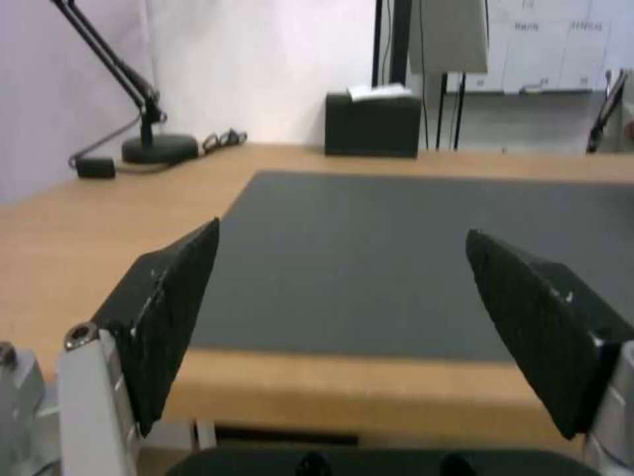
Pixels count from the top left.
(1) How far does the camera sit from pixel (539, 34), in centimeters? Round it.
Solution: 263 cm
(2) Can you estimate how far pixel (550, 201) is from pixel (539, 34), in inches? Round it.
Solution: 114 in
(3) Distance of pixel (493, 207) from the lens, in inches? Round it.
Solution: 18 in
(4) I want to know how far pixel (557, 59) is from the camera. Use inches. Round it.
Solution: 105 in
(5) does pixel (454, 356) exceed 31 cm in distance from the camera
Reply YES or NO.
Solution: NO
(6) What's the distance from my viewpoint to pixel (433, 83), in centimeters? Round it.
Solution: 279 cm
